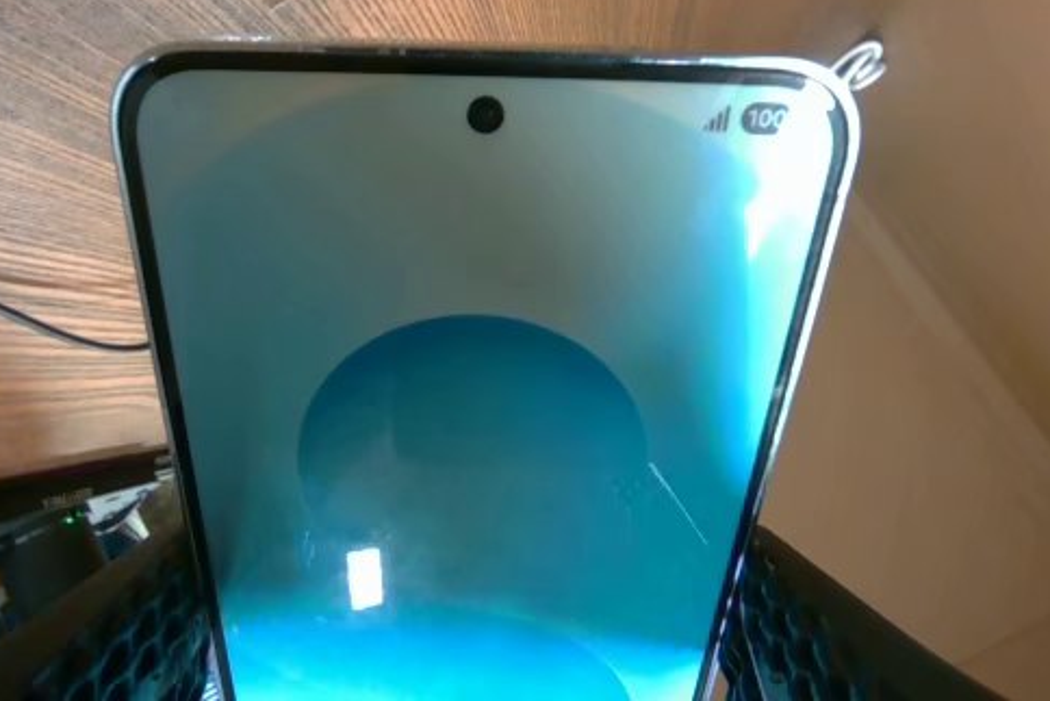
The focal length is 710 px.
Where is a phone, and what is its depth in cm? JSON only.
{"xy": [482, 248], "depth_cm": 7.0}
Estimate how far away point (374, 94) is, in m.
0.064
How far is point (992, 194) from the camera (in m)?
0.651
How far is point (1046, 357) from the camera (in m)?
0.731
